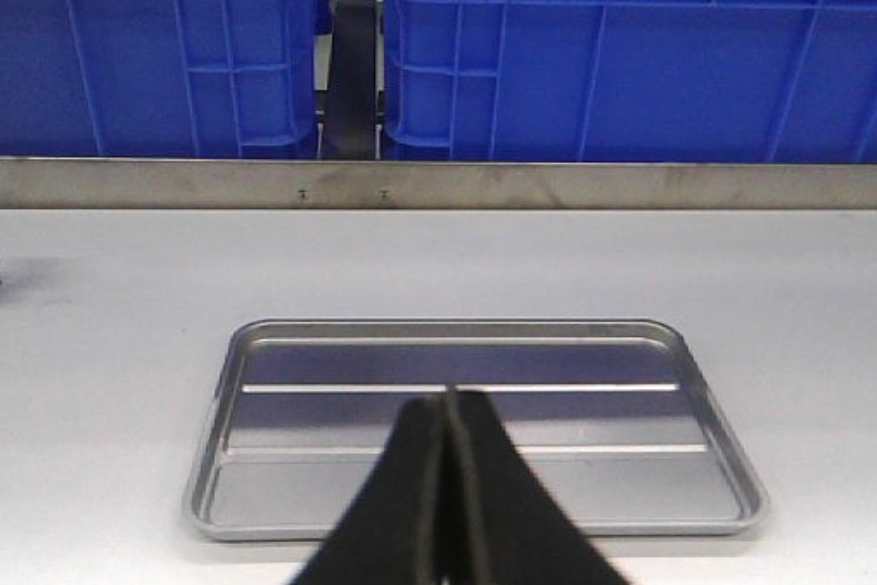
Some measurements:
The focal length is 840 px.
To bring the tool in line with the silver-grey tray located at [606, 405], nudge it right.
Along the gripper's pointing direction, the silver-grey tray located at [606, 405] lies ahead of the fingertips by 25.2 centimeters.
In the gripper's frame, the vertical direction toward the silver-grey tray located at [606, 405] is down.
